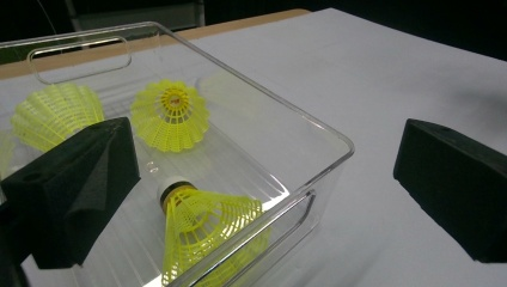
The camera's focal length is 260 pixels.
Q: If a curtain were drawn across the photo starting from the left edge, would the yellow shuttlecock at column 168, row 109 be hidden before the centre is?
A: yes
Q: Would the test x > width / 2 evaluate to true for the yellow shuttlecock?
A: no
